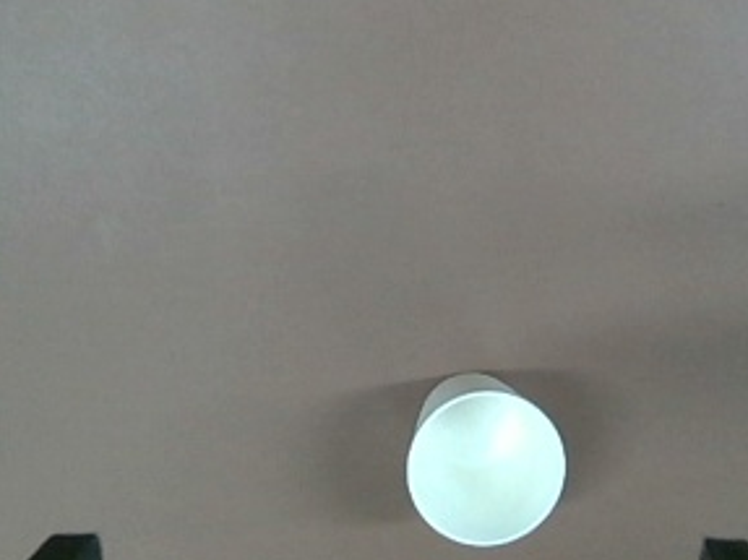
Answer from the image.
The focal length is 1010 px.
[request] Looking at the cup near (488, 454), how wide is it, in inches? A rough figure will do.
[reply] ~3 in
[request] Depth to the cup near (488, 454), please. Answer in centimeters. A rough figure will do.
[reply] ~48 cm
